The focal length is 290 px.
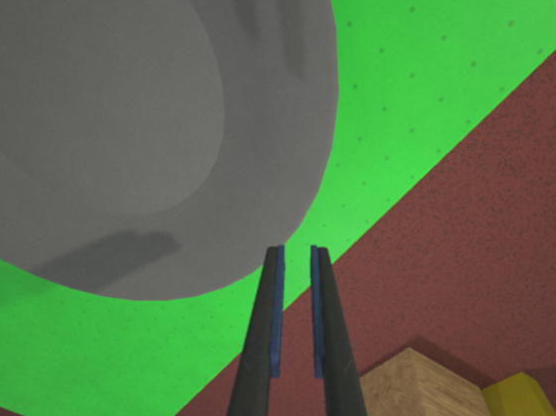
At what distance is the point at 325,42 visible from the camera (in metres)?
0.104

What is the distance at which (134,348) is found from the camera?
10.77 inches

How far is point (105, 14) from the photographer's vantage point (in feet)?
0.426

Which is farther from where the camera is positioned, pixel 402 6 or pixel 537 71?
pixel 537 71

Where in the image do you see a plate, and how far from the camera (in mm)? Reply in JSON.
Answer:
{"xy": [149, 120], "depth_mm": 152}

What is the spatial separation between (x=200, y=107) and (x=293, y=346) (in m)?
1.337

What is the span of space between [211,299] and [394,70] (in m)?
0.192

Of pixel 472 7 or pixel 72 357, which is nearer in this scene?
pixel 472 7

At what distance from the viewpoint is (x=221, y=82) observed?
0.137 m

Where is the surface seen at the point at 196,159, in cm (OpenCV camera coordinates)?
(-4.4, -2.7, 15.9)

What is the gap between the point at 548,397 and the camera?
1224 mm

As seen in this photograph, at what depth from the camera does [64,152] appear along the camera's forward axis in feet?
0.559

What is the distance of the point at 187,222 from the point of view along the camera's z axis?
0.584 ft

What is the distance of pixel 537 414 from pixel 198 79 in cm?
159.7

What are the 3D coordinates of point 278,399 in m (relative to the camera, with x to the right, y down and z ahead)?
(0.003, 1.018, 1.553)

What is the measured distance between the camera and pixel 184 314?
237mm

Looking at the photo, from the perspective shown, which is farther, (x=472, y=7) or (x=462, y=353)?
(x=462, y=353)

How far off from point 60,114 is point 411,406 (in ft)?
4.316
